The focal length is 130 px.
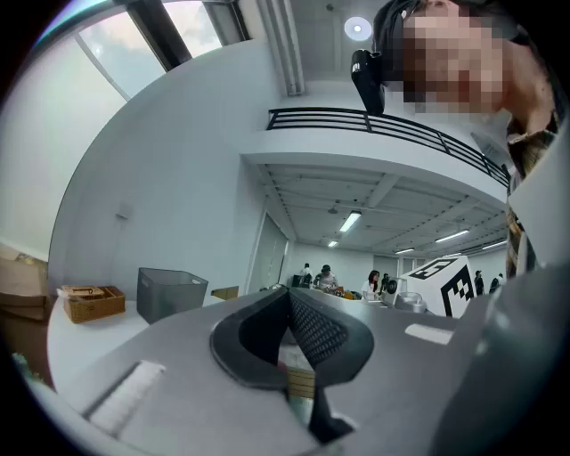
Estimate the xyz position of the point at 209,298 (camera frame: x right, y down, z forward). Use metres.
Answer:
(-0.818, 0.801, 1.226)

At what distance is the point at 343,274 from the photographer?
5186mm

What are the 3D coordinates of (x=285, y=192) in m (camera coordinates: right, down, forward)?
(-0.008, -0.661, 2.744)

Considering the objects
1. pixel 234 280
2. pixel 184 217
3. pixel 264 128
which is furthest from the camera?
pixel 264 128

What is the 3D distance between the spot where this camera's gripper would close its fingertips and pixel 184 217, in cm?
119.4

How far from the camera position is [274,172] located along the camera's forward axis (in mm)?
2181

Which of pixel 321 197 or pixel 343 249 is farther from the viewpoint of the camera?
pixel 343 249

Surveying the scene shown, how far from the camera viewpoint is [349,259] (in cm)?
529.3

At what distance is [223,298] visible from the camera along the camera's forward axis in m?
1.526

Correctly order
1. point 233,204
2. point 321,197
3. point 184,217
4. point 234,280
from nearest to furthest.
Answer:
point 184,217 → point 233,204 → point 234,280 → point 321,197

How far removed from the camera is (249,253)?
2193 mm

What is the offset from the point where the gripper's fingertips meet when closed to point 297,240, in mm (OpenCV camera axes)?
(484, 667, 5750)

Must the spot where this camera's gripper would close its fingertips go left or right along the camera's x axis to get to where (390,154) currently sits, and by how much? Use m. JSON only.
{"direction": "right", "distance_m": 1.115}

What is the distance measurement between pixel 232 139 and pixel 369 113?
2086 millimetres

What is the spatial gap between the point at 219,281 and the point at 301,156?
1.758m

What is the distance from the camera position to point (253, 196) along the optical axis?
2069 mm

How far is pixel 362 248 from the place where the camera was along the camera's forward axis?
515.6 cm

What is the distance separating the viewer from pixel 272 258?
12.987 ft

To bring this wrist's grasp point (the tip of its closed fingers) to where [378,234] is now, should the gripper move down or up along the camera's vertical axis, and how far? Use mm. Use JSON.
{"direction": "down", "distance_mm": 266}

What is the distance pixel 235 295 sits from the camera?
1.789 m

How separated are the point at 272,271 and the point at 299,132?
3829mm

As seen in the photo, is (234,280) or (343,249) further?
(343,249)

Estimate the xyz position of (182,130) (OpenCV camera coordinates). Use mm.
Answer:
(-795, -723, 749)

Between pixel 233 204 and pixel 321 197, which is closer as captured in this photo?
pixel 233 204

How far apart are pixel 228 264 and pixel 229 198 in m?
0.834

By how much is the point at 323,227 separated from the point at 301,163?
9.630 feet

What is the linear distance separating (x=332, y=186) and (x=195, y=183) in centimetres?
201.6
